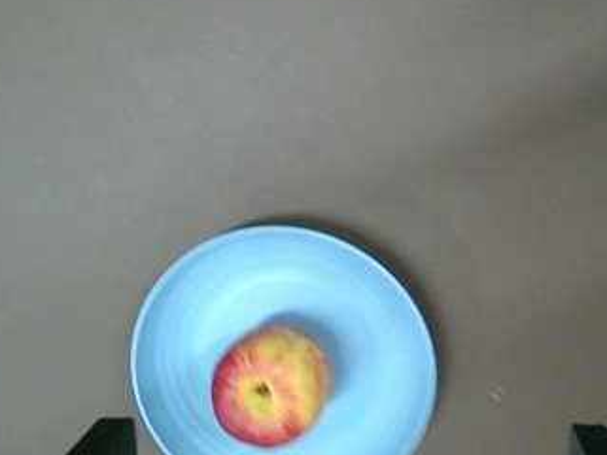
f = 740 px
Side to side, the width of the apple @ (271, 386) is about 7.5cm.
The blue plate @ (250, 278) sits 48.5cm from the camera.
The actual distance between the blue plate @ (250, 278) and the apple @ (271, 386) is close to 7.8cm.
